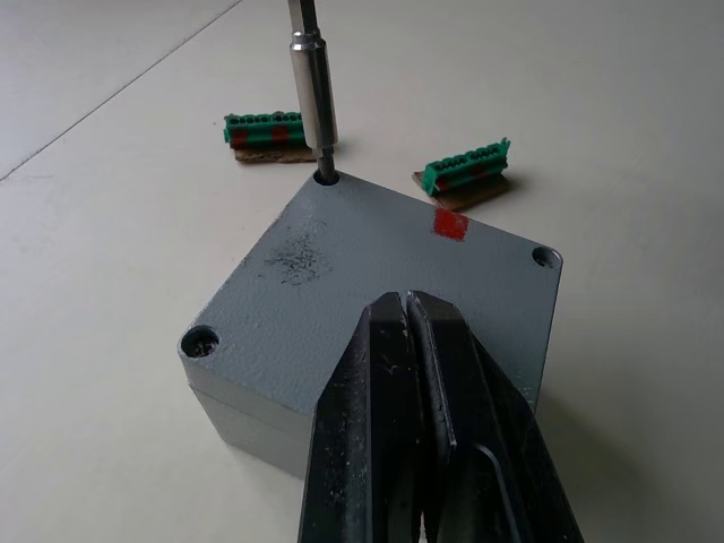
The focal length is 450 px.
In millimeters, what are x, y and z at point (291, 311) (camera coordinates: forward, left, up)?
(107, 17, -10)

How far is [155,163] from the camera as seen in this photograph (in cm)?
21.1

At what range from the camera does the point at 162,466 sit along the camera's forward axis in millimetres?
132

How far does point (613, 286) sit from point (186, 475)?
0.596ft

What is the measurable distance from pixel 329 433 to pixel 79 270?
153 mm

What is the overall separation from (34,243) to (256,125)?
0.348ft

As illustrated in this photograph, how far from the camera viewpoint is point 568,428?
0.498ft

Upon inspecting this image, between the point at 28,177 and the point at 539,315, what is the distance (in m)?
0.22

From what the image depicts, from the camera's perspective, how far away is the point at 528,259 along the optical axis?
12.5 cm

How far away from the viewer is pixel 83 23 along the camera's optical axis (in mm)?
278

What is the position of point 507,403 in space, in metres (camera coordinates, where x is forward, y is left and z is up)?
(0.067, -0.022, -0.020)

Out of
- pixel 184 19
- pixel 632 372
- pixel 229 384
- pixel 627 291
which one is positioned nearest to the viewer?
pixel 229 384

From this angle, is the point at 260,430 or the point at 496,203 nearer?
the point at 260,430

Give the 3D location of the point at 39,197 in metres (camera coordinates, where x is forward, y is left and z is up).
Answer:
(0.191, 0.141, 0.032)

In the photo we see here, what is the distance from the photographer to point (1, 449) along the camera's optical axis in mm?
130

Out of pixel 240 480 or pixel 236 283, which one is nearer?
pixel 236 283

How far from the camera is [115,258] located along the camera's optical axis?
0.18 m

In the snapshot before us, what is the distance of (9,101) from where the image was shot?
0.742ft

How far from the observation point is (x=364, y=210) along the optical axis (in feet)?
0.41

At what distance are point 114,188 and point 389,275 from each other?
15.2cm

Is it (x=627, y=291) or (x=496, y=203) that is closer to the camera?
(x=627, y=291)

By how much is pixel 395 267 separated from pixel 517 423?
0.185 feet

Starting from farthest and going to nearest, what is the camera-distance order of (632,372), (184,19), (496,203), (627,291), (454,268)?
1. (184,19)
2. (496,203)
3. (627,291)
4. (632,372)
5. (454,268)
